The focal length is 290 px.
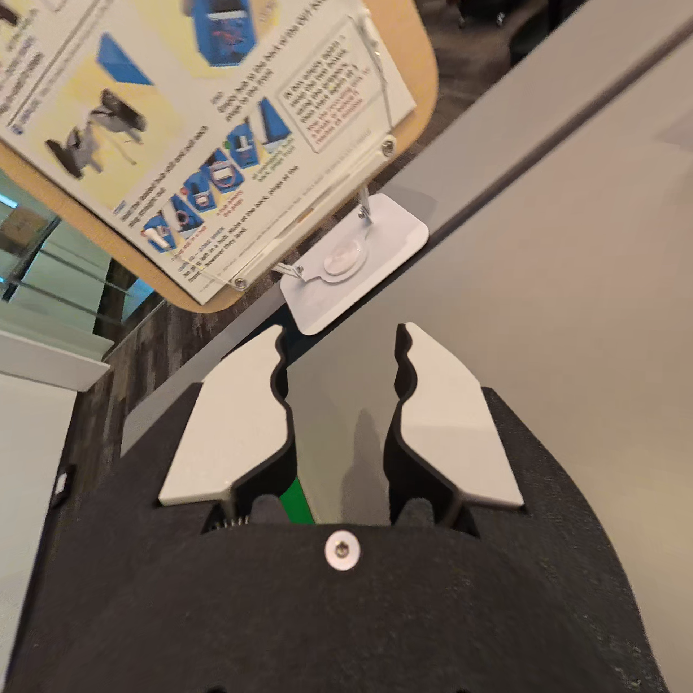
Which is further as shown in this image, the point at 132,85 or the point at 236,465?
the point at 132,85

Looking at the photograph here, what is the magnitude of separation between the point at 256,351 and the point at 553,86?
20.72 inches

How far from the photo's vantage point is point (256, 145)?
0.257m

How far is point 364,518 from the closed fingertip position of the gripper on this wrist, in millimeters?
218

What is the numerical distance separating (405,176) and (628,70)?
26.3cm

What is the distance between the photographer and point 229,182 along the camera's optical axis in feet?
0.876

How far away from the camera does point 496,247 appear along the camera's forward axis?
324mm

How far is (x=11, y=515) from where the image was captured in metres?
1.931

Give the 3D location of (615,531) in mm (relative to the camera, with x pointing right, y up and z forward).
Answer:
(177, -122, 192)

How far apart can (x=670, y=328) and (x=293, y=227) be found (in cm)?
32.5

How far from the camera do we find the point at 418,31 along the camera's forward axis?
24.2cm

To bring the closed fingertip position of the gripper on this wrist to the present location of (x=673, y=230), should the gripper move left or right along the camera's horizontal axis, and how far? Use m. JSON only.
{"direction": "right", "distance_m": 0.276}

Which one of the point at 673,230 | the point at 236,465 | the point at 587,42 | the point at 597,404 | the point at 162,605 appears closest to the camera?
the point at 162,605

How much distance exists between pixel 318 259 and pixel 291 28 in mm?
267

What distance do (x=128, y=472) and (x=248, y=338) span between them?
1.472 ft

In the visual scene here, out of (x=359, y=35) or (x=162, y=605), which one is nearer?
(x=162, y=605)

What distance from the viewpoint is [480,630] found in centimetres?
4.1

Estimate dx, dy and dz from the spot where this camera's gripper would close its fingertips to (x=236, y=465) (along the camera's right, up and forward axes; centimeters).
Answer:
(-2.4, -3.6, -7.7)

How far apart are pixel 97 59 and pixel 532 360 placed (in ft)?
1.370

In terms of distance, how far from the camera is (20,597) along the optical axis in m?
1.751

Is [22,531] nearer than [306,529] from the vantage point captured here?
No

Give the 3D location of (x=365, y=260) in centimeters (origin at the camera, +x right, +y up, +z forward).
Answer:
(2.7, 12.4, 41.9)

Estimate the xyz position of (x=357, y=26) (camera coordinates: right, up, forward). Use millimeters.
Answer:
(9, 254, 231)

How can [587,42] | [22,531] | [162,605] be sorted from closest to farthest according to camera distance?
[162,605]
[587,42]
[22,531]

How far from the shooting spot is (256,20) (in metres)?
0.219

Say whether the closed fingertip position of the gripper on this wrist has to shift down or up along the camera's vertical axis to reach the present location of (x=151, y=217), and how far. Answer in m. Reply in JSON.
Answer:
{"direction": "up", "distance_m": 0.112}

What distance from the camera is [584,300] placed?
0.257 m
